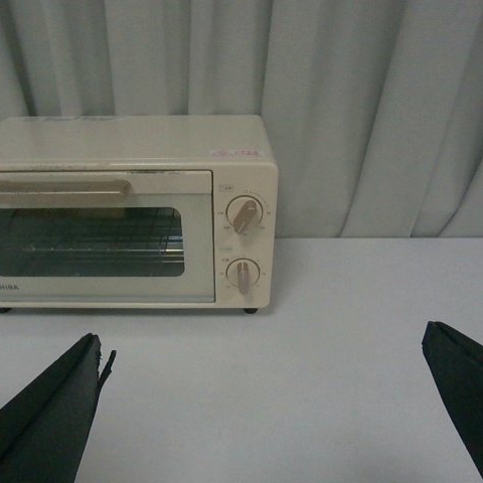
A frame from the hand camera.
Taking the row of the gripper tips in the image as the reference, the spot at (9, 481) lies below it.
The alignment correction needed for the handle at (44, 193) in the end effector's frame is 0.17 m to the left and 0.07 m down.
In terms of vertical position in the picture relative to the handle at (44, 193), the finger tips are further down.
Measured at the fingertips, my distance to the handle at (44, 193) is 0.32 m.
